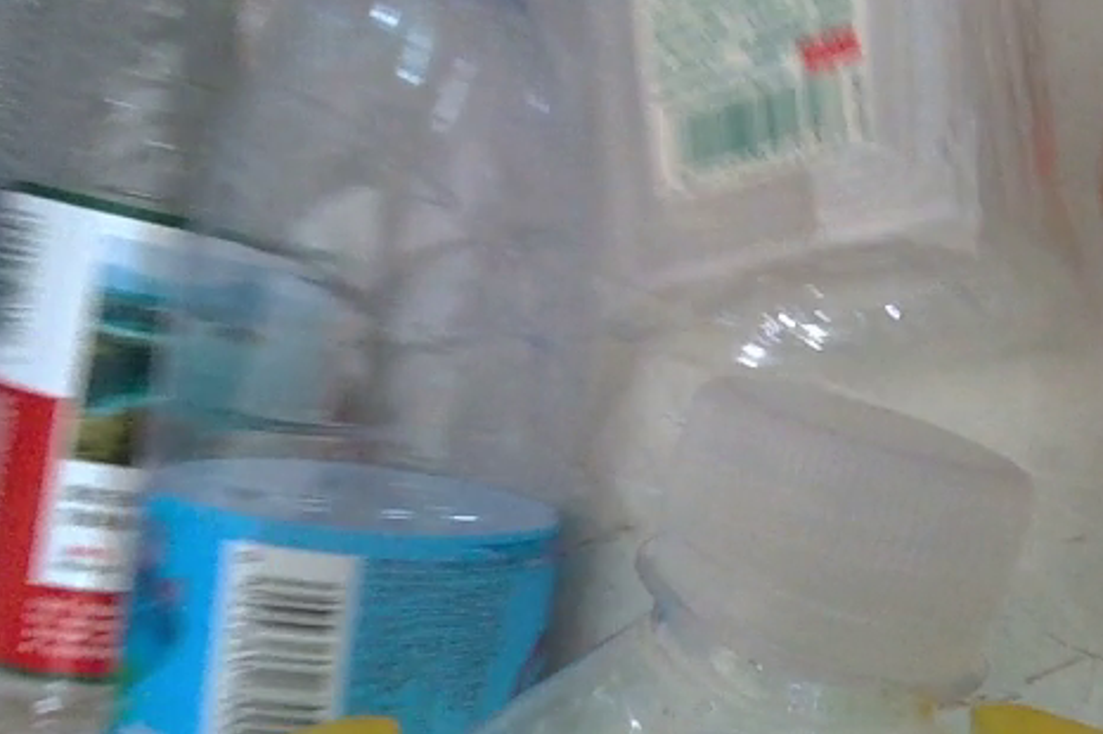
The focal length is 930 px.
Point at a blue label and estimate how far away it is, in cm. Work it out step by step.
Location: (271, 631)
Opposite edges: (125, 640), (546, 623)
Span in pixels = √((546 - 125)² + (640 - 623)²) = 421 px
True span ≈ 6.5 cm
Depth = focal length · true span / span in pixels = 930 · 6.5 / 421 = 14.4 cm
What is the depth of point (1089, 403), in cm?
14.0
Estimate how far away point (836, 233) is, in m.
0.097
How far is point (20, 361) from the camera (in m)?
0.172
